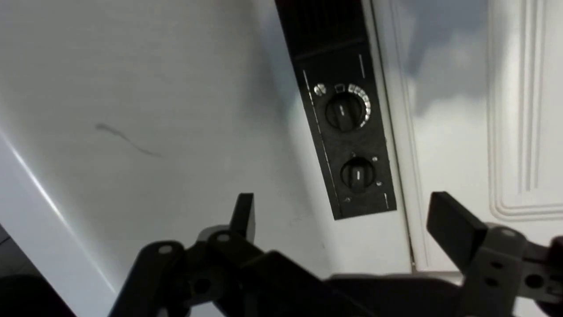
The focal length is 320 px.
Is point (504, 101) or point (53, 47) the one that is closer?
point (53, 47)

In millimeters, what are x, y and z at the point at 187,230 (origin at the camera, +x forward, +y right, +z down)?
(168, -49, 37)

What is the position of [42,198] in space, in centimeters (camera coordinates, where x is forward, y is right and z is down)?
(12.5, -9.2, 1.5)

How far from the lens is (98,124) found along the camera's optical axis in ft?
0.437

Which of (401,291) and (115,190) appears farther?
(115,190)

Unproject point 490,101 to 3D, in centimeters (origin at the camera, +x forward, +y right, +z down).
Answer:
(21.2, 13.7, -3.7)

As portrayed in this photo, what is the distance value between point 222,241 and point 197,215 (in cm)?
6.5

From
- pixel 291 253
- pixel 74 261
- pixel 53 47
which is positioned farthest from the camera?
pixel 291 253

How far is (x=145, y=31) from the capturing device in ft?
0.483

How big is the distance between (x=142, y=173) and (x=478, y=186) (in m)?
0.230

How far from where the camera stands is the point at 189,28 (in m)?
0.166

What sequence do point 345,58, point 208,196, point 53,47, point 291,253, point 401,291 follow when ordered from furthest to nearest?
point 291,253 → point 345,58 → point 208,196 → point 53,47 → point 401,291

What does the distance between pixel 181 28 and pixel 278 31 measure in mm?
66

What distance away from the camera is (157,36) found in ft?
0.499

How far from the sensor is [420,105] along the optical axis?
0.222 meters

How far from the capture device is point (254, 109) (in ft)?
0.674

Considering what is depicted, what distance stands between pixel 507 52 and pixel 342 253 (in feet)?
0.618

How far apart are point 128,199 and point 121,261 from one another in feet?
0.091

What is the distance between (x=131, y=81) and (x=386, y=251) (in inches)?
9.19

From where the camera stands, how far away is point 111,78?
136 mm

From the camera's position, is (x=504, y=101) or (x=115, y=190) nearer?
(x=115, y=190)

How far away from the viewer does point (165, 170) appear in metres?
0.158

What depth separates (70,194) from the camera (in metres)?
0.128
